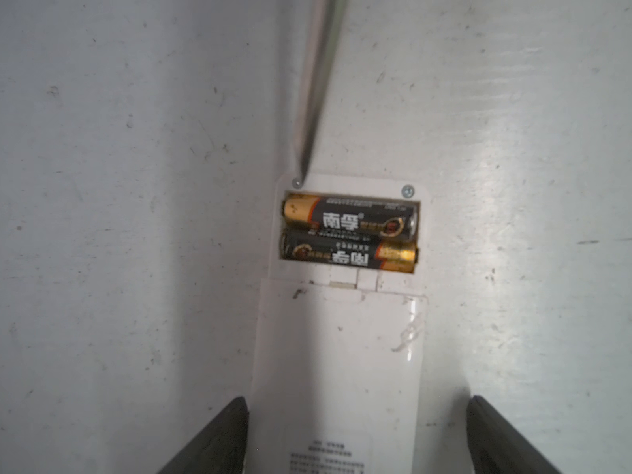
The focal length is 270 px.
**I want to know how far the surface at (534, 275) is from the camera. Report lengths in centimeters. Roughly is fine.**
~8 cm

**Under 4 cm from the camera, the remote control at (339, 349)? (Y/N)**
N

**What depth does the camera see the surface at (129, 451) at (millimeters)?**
~114 mm

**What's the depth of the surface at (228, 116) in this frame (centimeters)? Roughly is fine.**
~11 cm

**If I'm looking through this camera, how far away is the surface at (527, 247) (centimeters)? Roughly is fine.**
~8 cm

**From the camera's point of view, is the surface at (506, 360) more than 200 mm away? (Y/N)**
N

